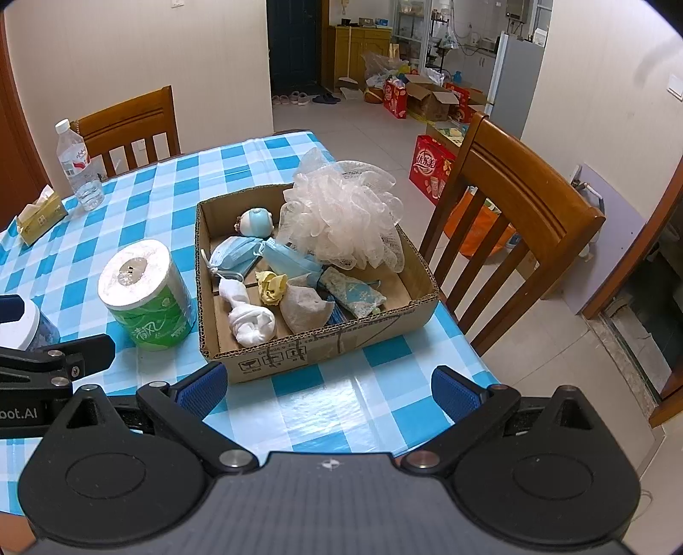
Given 20 centimetres, is the shallow cardboard box at (325, 346) nearer the camera than that?
Nope
Estimate depth: the yellow crumpled cloth at (271, 286).
36 centimetres
Tell me how much more distant the point at (412, 234) is than the white rolled sock at (250, 322).
128 centimetres
Determine the distance from the beige pouch at (303, 308) to the yellow crumpled cloth at (271, 286).
6 centimetres
From the point at (447, 115), how far is the wrapped toilet roll at (145, 295)?
335 centimetres
